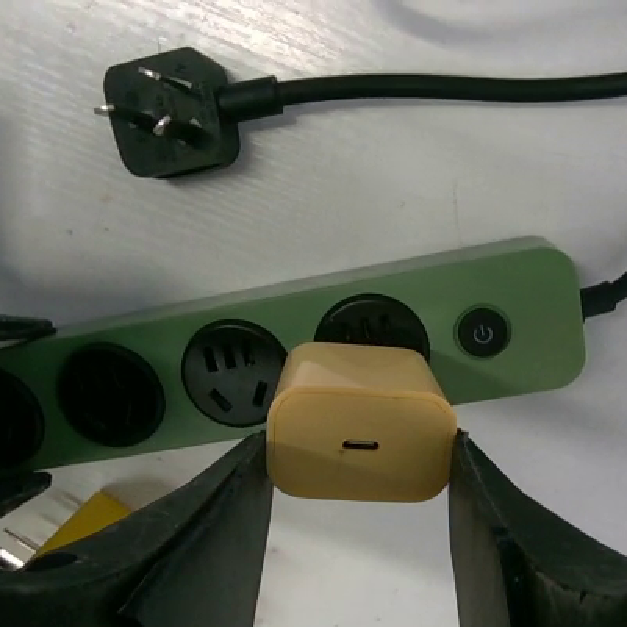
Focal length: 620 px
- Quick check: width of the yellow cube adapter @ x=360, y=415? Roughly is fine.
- About 4 cm.
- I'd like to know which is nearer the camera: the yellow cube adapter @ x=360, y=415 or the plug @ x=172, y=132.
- The yellow cube adapter.
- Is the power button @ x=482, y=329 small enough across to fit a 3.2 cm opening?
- Yes.
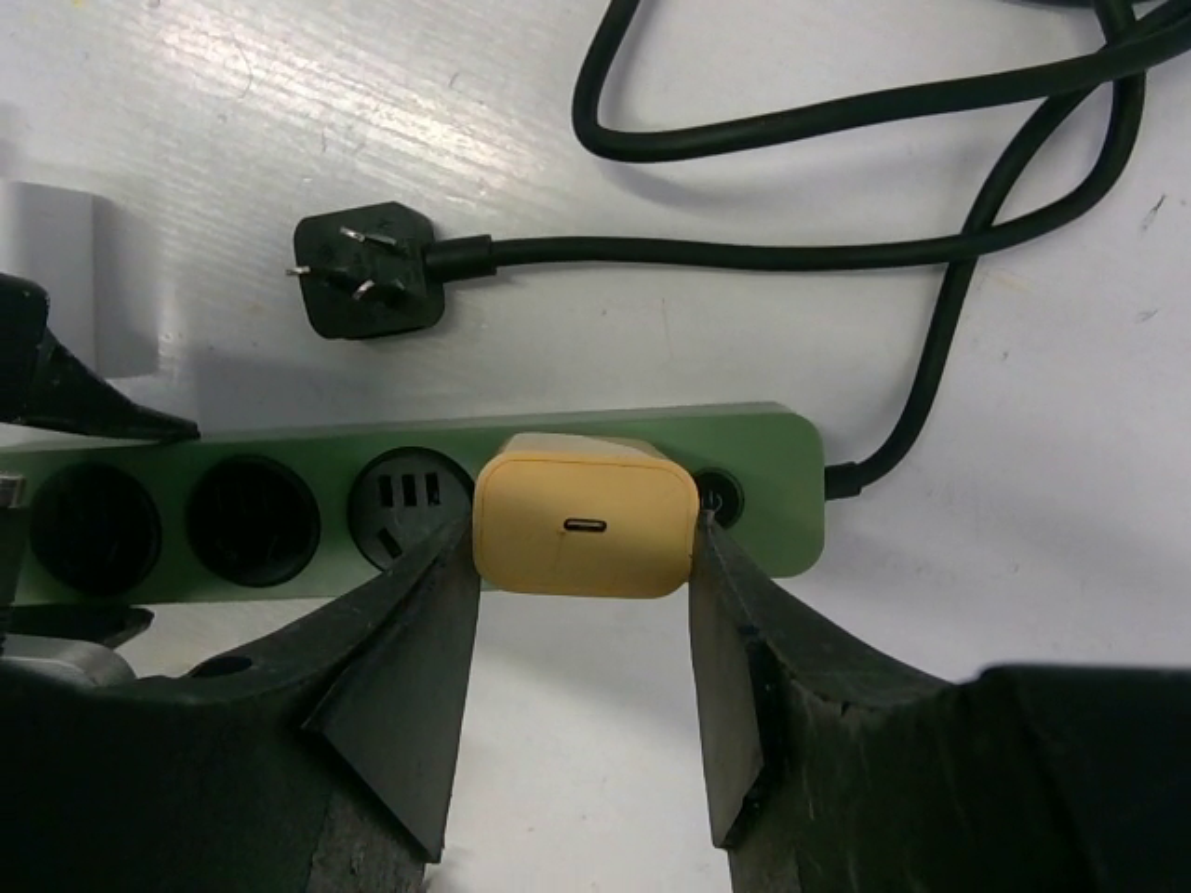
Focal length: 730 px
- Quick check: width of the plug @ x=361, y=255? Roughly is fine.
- About 3 cm.
